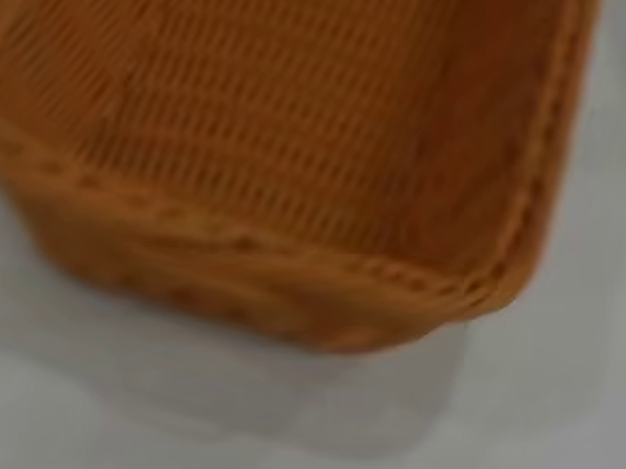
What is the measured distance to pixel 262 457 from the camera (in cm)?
44.9

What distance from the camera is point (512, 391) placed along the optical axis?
48.3 centimetres

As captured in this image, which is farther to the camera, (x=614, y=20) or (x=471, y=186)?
(x=614, y=20)

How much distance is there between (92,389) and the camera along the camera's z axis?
1.480 ft

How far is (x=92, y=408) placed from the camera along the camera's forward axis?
1.466 feet

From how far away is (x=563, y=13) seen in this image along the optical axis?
47.1 cm

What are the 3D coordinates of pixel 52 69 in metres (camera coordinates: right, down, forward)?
(-0.092, -0.058, 0.458)

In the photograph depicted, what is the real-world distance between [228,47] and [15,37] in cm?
12.4

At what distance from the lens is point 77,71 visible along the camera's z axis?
18.96 inches

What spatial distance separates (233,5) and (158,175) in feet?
0.320

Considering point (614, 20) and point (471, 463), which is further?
point (614, 20)

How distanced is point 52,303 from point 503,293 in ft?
0.558

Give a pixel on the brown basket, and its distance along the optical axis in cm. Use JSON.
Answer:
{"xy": [301, 52], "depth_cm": 53.9}

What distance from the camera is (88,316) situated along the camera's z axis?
466 millimetres

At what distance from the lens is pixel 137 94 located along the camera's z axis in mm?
512

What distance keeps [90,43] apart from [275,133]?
0.262 feet

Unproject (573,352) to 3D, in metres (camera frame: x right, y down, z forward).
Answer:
(0.099, 0.045, 0.499)
